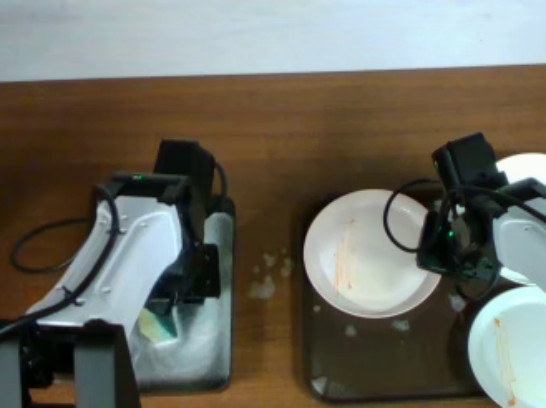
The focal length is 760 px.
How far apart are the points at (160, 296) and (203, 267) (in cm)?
5.8
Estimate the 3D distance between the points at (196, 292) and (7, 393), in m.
0.35
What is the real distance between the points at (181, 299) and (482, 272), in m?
0.34
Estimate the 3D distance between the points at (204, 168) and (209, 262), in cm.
12.0
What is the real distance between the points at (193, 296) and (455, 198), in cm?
30.5
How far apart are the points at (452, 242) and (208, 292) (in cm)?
27.7
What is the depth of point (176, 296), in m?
0.83
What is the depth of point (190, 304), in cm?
85.4
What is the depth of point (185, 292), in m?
0.84
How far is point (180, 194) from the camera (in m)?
0.67
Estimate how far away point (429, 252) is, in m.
0.88
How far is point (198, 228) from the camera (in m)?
0.71
